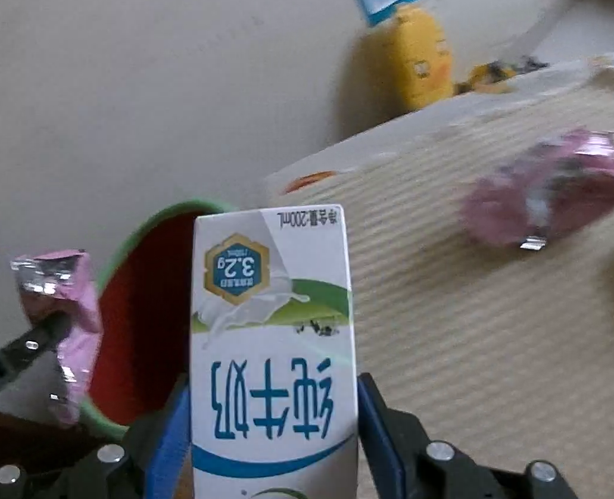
**Question:** Find the depth of the spot at (463, 443). Tell me briefly.
**Answer:** Maybe 19.0 centimetres.

**Question:** Find the depth of the spot at (295, 295). Tell me briefly.
**Answer:** Maybe 11.0 centimetres.

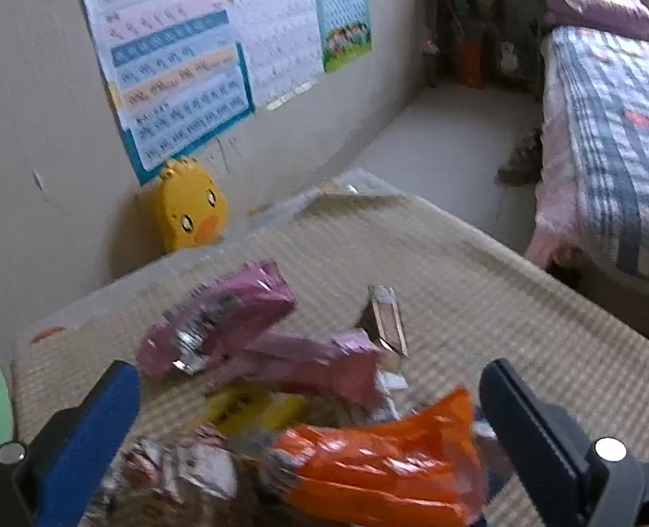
**Question:** Find the depth of the spot at (99, 163). Tell me briefly.
**Answer:** Maybe 66.5 centimetres.

**Question:** Find the depth of the spot at (109, 421). Tell me briefly.
**Answer:** Maybe 8.8 centimetres.

